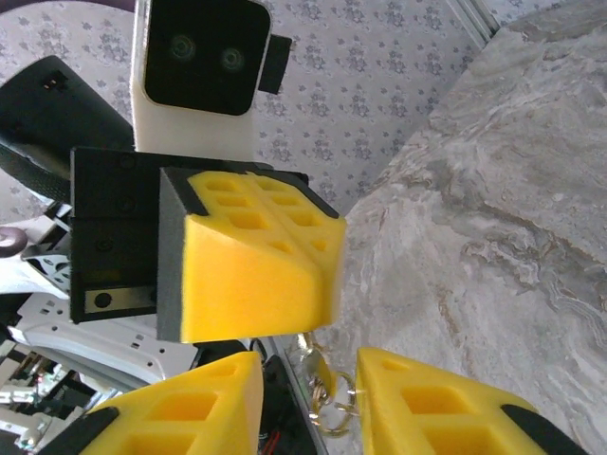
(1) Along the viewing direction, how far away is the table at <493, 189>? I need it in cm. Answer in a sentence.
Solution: The table at <493, 189> lies at roughly 45.7 centimetres from the camera.
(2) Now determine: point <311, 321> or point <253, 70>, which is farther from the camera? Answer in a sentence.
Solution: Out of point <311, 321> and point <253, 70>, the one further from the camera is point <253, 70>.
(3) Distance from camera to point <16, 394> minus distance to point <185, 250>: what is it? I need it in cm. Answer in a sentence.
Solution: The depth of point <16, 394> exceeds that of point <185, 250> by 95.3 centimetres.
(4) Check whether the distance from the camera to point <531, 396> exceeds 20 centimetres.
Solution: yep
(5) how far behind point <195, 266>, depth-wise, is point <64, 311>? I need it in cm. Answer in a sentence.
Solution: Point <64, 311> is farther from the camera than point <195, 266> by 31.4 centimetres.
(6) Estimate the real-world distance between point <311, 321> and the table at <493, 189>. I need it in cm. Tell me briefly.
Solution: Straight-line distance, point <311, 321> to the table at <493, 189>: 44.6 centimetres.
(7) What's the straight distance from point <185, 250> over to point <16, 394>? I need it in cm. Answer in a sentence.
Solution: The 3D distance between point <185, 250> and point <16, 394> comes to 132.3 centimetres.
